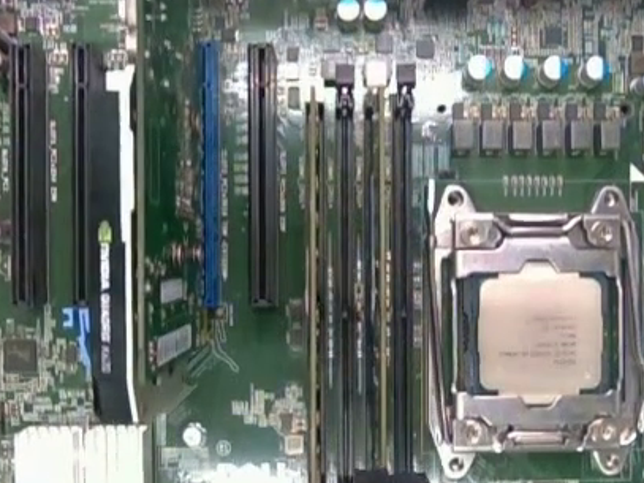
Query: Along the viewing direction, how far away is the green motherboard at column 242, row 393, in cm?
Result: 22.2 centimetres
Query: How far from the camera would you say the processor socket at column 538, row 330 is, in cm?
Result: 21.2 centimetres
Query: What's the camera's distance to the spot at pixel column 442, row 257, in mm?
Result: 220 millimetres
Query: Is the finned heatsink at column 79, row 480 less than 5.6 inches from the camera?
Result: No
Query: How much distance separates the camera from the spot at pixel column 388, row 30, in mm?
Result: 224 millimetres
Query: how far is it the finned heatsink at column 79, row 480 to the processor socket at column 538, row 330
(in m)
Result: 0.165 metres
